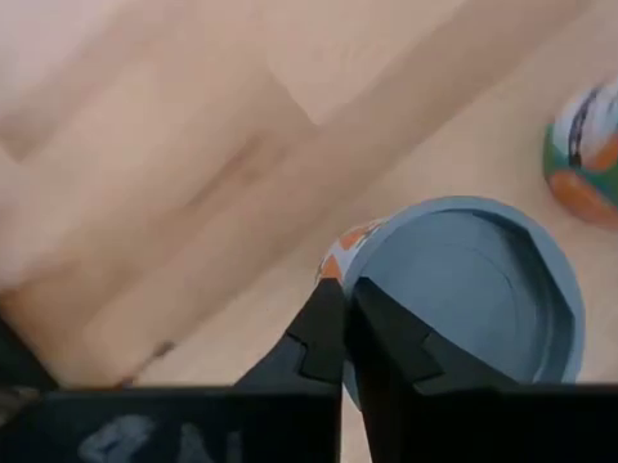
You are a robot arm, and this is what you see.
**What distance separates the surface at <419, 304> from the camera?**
Approx. 11.5 centimeters

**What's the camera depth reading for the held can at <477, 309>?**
Approx. 11.6 centimeters

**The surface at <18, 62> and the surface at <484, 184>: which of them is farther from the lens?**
The surface at <18, 62>

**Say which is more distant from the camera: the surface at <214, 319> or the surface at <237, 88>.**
The surface at <237, 88>

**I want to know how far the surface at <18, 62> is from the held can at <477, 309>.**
Approx. 26.8 centimeters

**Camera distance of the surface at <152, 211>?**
Approx. 23.4 centimeters

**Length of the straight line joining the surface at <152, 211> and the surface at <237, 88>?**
Approx. 8.3 centimeters

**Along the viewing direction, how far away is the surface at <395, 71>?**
Approx. 22.1 centimeters

